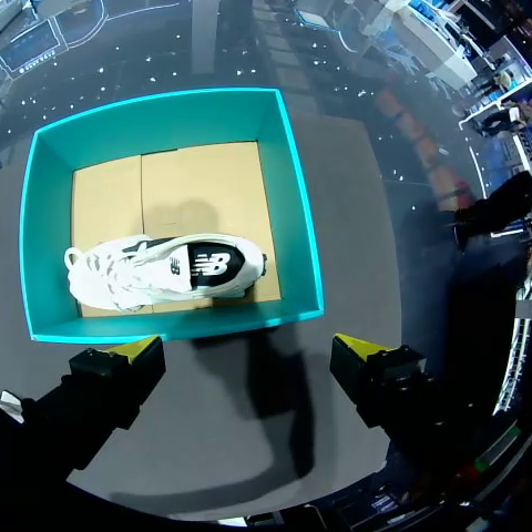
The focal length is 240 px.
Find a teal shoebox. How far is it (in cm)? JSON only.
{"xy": [160, 122], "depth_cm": 29.1}
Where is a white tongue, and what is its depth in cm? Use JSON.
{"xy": [170, 272], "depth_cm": 26.2}
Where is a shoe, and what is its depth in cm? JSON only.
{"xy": [133, 272], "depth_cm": 26.5}
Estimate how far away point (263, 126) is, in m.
0.340
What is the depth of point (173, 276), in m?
0.261
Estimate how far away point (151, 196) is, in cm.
36.0
